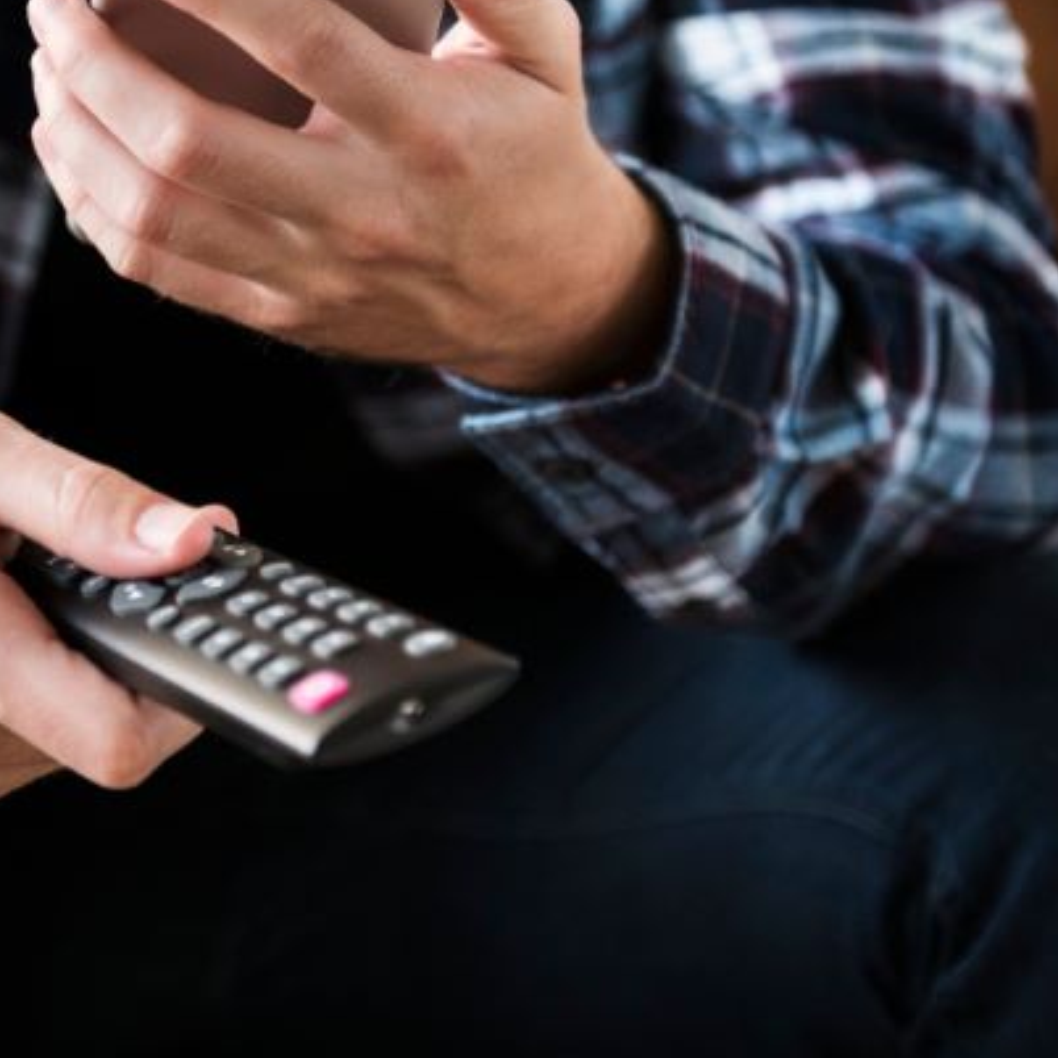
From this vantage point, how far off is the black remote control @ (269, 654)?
676 mm

